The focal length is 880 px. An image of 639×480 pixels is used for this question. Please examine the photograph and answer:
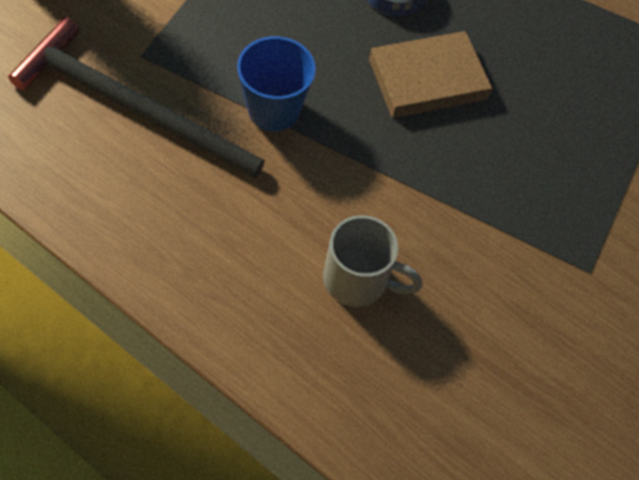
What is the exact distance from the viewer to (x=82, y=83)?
3.543 feet

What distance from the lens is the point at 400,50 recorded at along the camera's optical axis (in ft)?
3.714

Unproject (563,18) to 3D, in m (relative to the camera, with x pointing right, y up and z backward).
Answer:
(0.332, 0.300, -1.213)

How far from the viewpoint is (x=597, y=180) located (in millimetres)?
1092

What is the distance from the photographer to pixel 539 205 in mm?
1068

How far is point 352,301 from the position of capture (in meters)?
0.975

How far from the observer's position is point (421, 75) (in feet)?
3.662

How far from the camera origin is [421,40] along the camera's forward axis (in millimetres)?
1143

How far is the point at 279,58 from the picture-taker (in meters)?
1.071

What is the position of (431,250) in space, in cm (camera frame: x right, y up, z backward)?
(13.0, -1.2, -102.9)

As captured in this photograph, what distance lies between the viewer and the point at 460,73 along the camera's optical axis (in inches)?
44.19

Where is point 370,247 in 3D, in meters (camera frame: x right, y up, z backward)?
(0.058, -0.009, -1.001)
